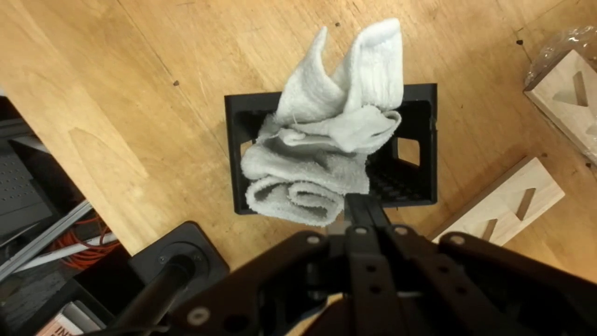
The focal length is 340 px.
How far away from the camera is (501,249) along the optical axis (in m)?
0.116

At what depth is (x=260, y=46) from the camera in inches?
13.25

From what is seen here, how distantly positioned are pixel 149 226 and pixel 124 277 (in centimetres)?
62.4

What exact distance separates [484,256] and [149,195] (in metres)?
0.329

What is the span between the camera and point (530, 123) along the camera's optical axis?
1.142ft

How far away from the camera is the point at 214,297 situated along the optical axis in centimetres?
9.2

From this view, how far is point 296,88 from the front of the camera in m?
0.197

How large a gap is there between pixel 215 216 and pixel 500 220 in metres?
0.294

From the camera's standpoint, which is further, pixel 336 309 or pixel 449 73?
pixel 449 73

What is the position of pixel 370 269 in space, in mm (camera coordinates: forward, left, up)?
(98, -20, -28)

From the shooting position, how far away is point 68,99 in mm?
344

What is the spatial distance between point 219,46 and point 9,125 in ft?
2.894

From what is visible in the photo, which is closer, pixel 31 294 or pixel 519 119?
pixel 519 119

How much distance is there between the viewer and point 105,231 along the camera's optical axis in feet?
3.885

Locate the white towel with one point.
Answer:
(326, 126)

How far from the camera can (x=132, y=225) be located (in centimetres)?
36.2

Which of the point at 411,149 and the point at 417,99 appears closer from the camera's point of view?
the point at 417,99

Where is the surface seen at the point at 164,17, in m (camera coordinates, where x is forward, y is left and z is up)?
(0.333, 0.132, 0.149)
